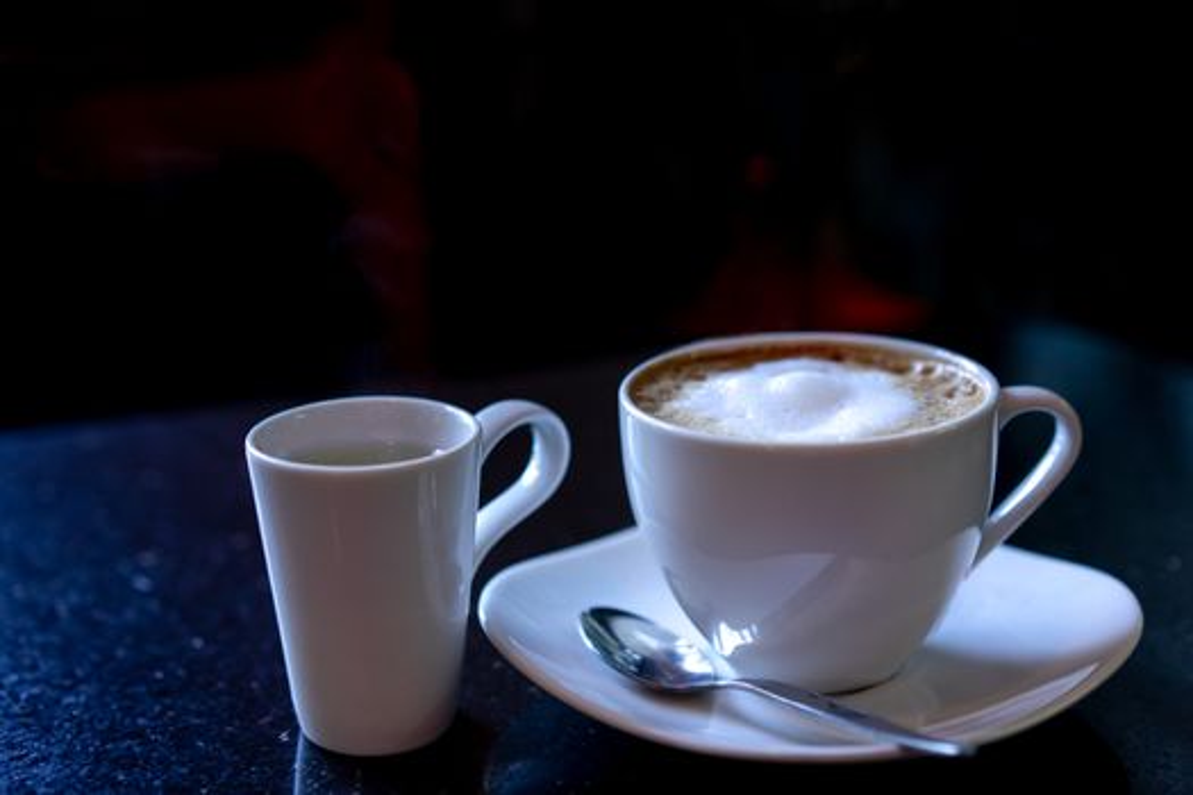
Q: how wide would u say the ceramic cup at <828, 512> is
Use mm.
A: 85
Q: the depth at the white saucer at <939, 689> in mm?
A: 484
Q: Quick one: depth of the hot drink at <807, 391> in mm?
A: 490
